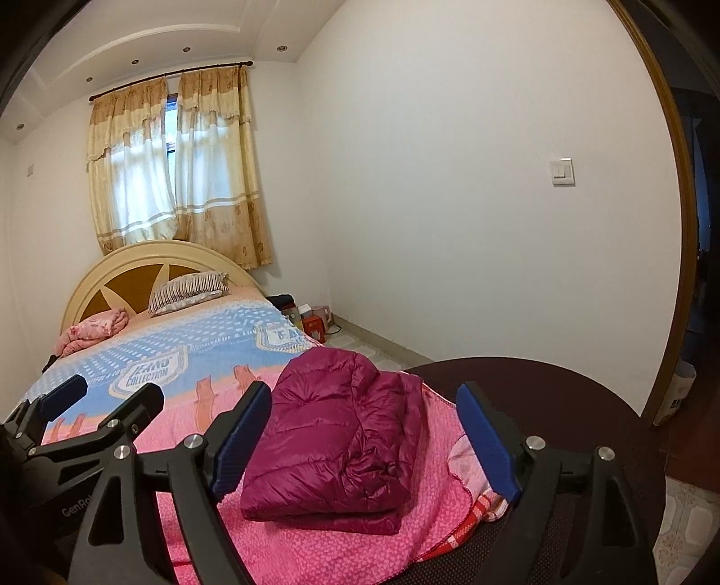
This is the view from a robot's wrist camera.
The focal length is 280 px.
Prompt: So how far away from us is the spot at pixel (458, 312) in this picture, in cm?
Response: 131.9 centimeters

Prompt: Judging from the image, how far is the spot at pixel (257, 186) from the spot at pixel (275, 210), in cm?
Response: 26.5 centimeters

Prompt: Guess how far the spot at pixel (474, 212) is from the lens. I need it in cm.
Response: 106.5 centimeters

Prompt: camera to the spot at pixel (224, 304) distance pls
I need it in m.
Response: 1.469 meters

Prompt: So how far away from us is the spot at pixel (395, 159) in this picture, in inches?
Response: 52.7 inches

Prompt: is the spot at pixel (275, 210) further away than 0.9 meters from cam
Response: Yes

